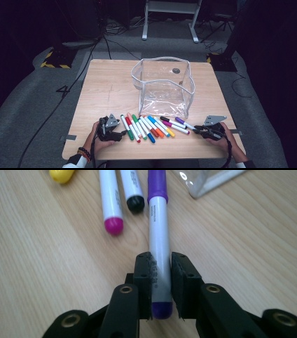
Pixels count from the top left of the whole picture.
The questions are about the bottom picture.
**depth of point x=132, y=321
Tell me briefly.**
About 5.0 centimeters.

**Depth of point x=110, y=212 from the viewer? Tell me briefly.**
Roughly 11.5 centimeters from the viewpoint.

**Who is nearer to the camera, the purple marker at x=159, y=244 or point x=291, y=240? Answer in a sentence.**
The purple marker at x=159, y=244 is nearer the lens.

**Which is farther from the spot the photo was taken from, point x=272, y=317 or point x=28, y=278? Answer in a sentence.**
I'd go with point x=28, y=278.

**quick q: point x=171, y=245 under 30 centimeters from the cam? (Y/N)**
Y.

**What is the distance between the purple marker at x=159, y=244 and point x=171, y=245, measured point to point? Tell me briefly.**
About 3.1 centimeters apart.

